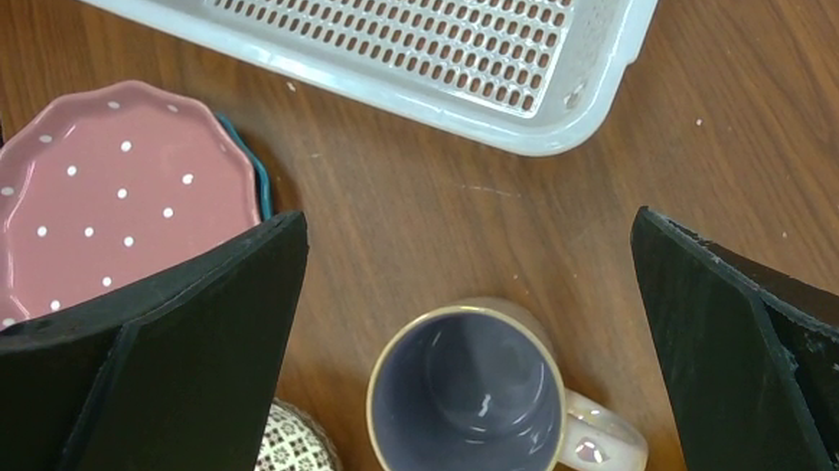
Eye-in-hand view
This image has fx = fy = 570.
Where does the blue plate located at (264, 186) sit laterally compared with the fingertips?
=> left by 13.4 cm
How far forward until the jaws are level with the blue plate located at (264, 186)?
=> about 13.7 cm
